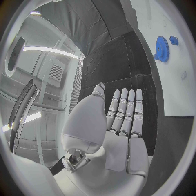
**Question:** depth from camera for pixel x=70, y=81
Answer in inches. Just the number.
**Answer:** 68.6

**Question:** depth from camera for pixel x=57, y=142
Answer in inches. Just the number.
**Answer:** 58.9

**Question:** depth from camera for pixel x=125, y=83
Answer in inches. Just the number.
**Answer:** 26.2

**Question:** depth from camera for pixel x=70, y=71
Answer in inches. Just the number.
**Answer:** 79.6

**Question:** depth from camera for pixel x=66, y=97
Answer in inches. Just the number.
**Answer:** 61.8

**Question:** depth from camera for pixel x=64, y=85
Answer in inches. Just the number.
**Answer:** 78.9

